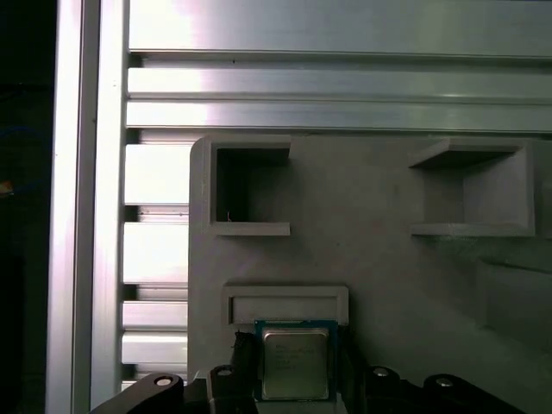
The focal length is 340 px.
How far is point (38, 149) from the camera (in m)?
1.04
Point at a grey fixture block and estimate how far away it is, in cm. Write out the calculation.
Pixel: (478, 180)
Endpoints: (423, 188), (533, 186)
Span in pixels = √((533 - 423)² + (188 - 186)²) = 110 px
Actual span ≈ 4.7 cm
Depth = focal length · actual span / span in pixels = 340 · 4.7 / 110 = 14.5 cm
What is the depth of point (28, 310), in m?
1.01
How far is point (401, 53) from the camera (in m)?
0.18
